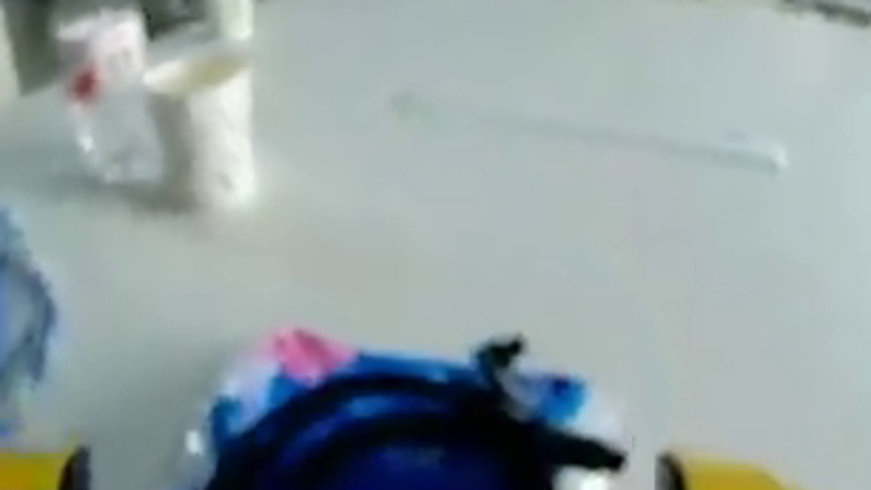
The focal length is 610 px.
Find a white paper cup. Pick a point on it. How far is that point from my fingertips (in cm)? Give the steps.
Where the fingertips would meet: pixel (413, 441), depth ≈ 12.8 cm
White paper cup: pixel (200, 95), depth ≈ 31.2 cm
Forward = object depth - fingertip depth = 31.2 - 12.8 = 18.4 cm
Right of the fingertips ≈ -9.8 cm
Down from the fingertips ≈ -10.8 cm
Distance = √(forward² + right² + down²) = √(18.4² + (-9.8)² + (-10.8)²) = 23.5 cm
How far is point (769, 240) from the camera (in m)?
0.280
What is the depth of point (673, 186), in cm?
33.9
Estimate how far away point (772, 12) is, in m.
0.713
